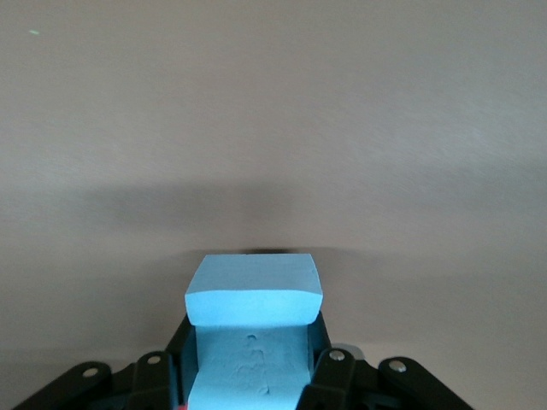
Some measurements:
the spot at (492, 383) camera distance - 222 millimeters.
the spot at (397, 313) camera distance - 221 millimeters.
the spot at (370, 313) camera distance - 222 millimeters.
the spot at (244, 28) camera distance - 210 millimeters.
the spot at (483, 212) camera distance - 212 millimeters.
